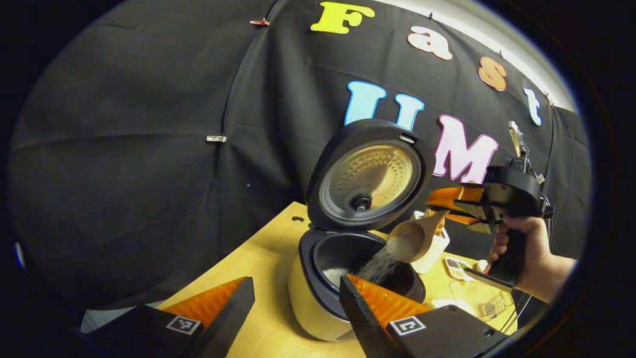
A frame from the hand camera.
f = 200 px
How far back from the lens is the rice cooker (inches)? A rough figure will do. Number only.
8
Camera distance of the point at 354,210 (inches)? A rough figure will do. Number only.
16
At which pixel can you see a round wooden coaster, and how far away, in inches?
not in this picture
